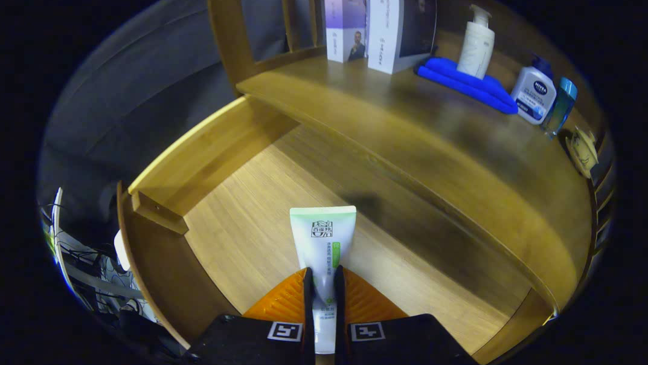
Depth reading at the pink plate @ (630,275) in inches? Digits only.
Not in frame.
Work out how far pixel (280,130) is from the camera's viewpoint. (in inches) Digits only.
10.7
Any brown wooden countertop in view? Write 1 for yes and 0 for no.
1
Measure pixel (255,275) to the folded blue cloth @ (465,82), straight line. (in inches) Digits only.
13.9
Find the open drawer and give the pixel.
(239,221)
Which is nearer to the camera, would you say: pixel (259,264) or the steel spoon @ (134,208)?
Can't see any steel spoon.
